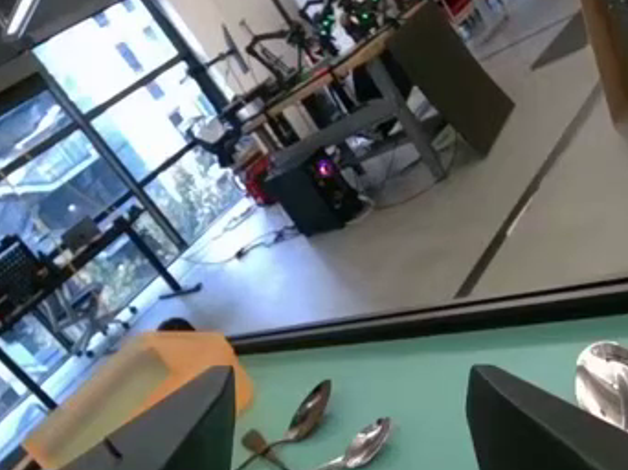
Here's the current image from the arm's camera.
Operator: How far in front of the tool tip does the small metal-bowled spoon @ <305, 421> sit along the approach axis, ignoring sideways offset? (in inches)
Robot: The fingertips would draw level with the small metal-bowled spoon @ <305, 421> after a forward move of 10.3in.
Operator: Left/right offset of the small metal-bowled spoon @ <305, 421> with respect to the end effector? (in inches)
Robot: I need to move sideways to line up with the small metal-bowled spoon @ <305, 421>, and the move is 0.5in to the left.
